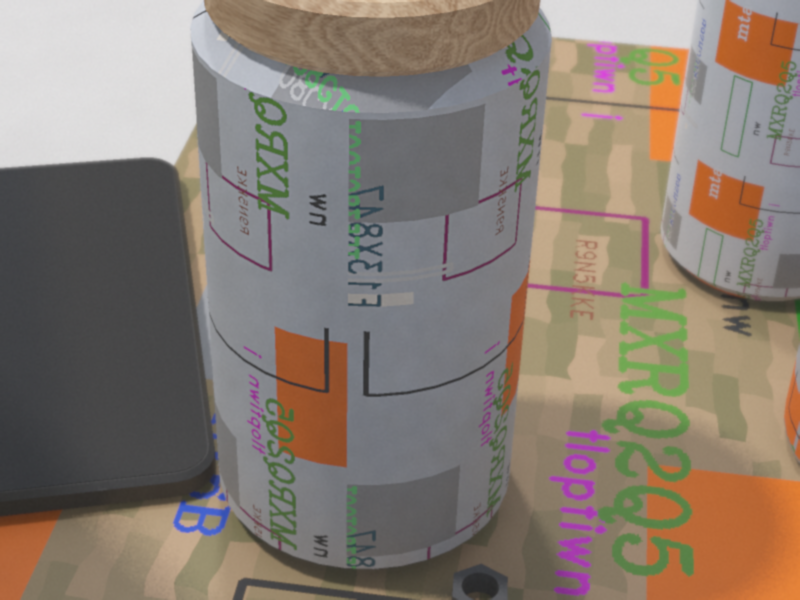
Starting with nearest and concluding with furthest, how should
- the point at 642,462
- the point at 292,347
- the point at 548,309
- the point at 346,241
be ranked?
the point at 346,241 < the point at 292,347 < the point at 642,462 < the point at 548,309

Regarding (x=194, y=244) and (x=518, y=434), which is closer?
(x=518, y=434)

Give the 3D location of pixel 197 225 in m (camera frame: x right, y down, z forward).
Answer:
(-0.066, -0.024, 0.471)

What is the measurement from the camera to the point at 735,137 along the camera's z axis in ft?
1.353

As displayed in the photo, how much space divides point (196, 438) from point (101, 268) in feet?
0.277

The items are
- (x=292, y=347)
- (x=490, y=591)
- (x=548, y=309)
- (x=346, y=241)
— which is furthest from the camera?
(x=548, y=309)

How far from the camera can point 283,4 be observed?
265 millimetres

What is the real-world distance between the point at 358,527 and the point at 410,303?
0.065 metres

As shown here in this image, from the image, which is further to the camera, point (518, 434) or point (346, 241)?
point (518, 434)

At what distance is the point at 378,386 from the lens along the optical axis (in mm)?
310

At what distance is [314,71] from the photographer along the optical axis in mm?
273

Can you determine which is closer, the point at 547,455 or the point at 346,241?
the point at 346,241

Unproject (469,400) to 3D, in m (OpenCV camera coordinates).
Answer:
(0.016, 0.023, 0.323)

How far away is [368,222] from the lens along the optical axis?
11.22 inches

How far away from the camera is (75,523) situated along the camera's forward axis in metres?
0.361

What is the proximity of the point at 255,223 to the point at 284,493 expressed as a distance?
2.88 inches

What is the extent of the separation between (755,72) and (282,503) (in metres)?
0.179

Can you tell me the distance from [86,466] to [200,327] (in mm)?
73

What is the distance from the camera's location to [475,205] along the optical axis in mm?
291

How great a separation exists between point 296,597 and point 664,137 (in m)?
0.255

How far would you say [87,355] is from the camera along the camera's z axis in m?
0.402

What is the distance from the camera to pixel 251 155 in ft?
0.935

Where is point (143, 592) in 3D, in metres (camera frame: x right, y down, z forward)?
(-0.061, 0.070, 0.343)
